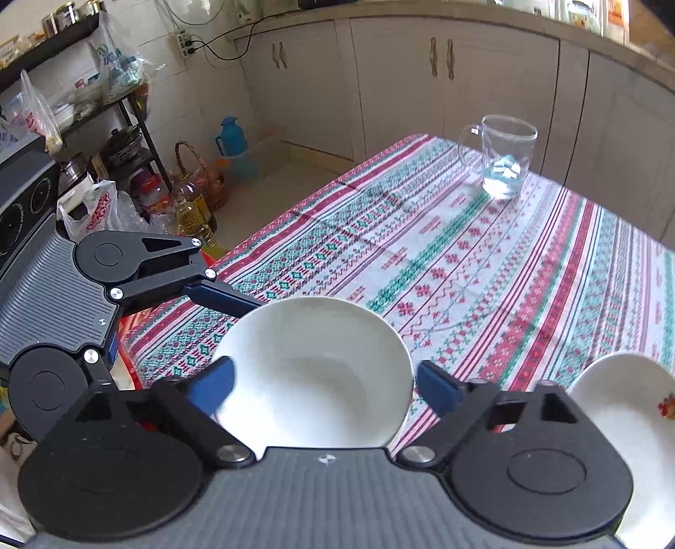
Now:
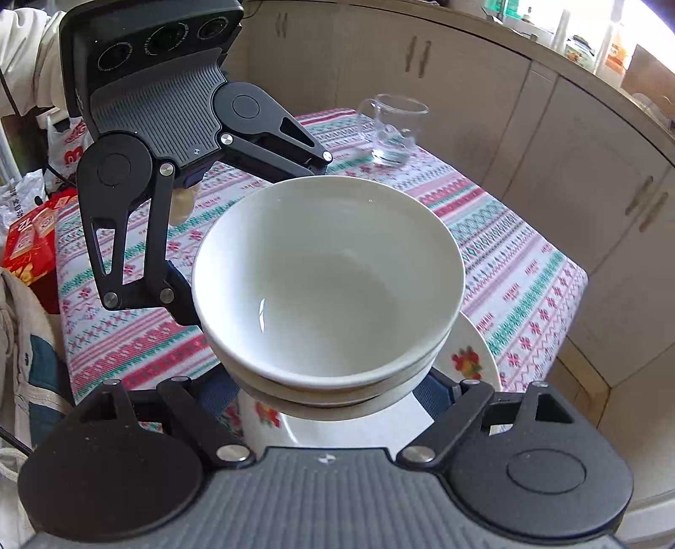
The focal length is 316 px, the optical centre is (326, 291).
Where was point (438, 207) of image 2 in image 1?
[574, 237]
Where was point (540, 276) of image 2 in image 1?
[666, 285]
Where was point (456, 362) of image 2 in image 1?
[661, 409]
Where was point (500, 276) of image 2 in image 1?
[645, 299]
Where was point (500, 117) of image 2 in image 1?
[545, 104]
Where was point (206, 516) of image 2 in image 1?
on the gripper
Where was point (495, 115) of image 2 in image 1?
[539, 103]
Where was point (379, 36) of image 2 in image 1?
[393, 44]
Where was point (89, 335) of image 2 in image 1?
hidden
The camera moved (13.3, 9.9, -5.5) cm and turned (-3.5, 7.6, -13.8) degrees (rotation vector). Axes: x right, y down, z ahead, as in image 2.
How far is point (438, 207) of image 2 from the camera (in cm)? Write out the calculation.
Match in image 1: (574, 237)
Lens distortion: too large to triangulate
Estimated depth: about 40.1 cm
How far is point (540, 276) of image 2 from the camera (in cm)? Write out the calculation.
Match in image 1: (666, 285)
Lens distortion: too large to triangulate
Estimated depth: about 34.2 cm
